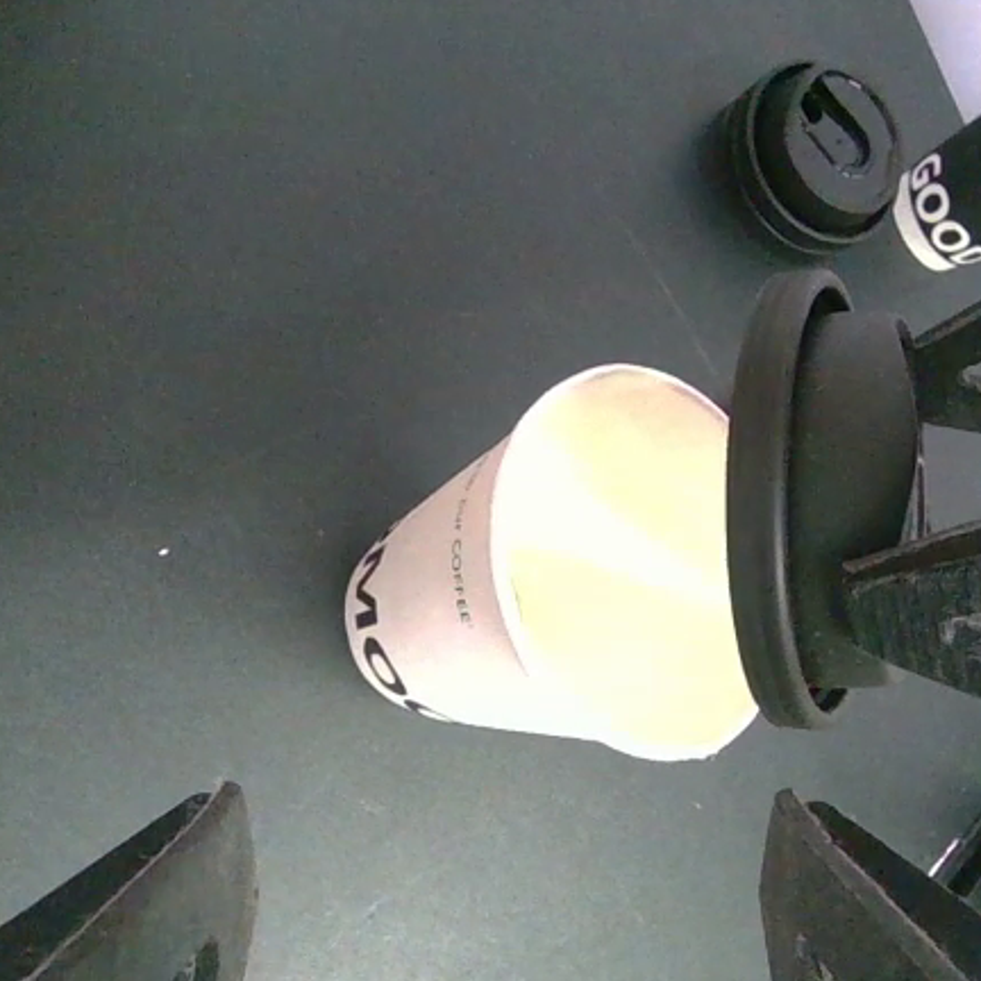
<question>If a printer prints this photo starting from its bottom edge, which of the white paper cup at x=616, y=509 or the black lid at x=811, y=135 gets printed first?
A. the white paper cup
B. the black lid</question>
<answer>A</answer>
<question>Viewed upside down, would the white paper cup look higher in the photo than the black lid?
A. no
B. yes</question>
<answer>B</answer>
<question>If an object at the centre and the black lid were listed from right to left, would the black lid be listed after or before the centre object?
A. after
B. before</question>
<answer>B</answer>
<question>Which side of the photo is the black lid on, right or left?
A. left
B. right</question>
<answer>B</answer>
<question>Suppose the white paper cup and the black lid were aligned directly in front of the lens, one behind the other. Which would hide the other, the black lid or the white paper cup?
A. the white paper cup
B. the black lid</question>
<answer>A</answer>
